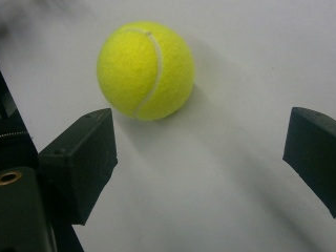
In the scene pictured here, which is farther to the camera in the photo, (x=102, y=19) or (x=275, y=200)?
(x=102, y=19)

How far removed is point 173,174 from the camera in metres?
0.158

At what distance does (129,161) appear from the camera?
6.94 inches

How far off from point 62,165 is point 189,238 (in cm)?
10.0

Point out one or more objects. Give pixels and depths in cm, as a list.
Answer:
- ball [146, 71]: 13.0 cm

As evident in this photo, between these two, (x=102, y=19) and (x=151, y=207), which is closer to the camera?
(x=151, y=207)

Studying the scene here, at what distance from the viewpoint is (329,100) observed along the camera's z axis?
14.0cm

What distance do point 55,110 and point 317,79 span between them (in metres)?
0.230

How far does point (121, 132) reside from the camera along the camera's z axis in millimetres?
191

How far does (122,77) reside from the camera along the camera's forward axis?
13.2cm

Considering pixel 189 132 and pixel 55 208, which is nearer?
pixel 55 208

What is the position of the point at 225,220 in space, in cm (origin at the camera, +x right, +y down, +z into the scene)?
(3.4, 5.7, 13.4)

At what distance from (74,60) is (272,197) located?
23.5 cm

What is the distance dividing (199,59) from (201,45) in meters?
0.015

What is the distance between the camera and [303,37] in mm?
164

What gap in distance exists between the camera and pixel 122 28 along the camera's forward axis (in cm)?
14.1

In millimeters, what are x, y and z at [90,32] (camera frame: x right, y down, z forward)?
(-88, -108, 268)

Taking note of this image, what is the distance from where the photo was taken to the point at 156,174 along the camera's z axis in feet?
0.535
